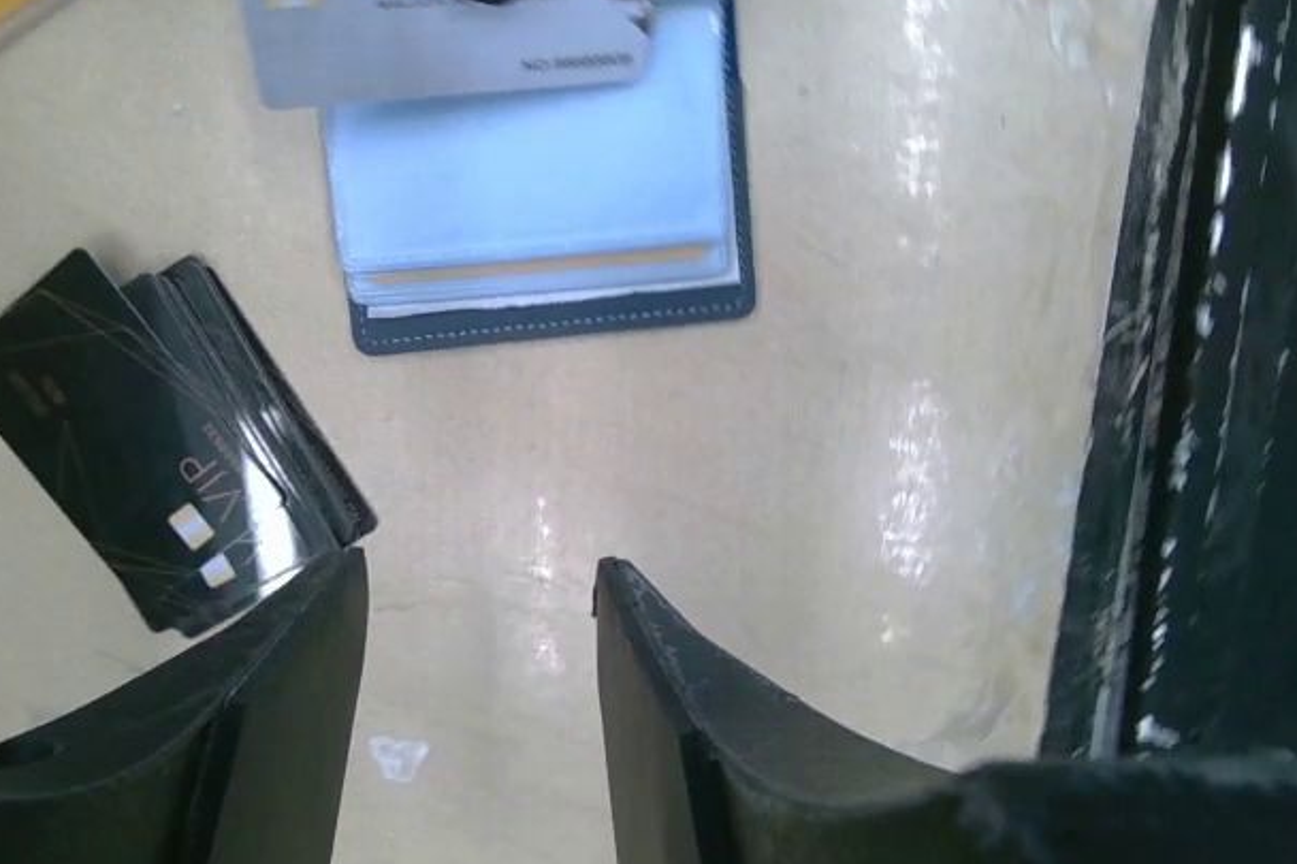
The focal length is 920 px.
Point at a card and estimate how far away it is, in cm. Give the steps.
Position in the image: (365, 30)
Edges: (242, 7), (655, 7)
Size in the image = 655 - 242 = 413 px
Real size: about 9.3 cm
Distance from the camera = focal length * real size / size in the image = 920 * 9.3 / 413 = 20.7 cm
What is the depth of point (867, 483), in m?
0.240
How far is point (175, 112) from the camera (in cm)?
23.7
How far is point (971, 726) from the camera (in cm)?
25.1
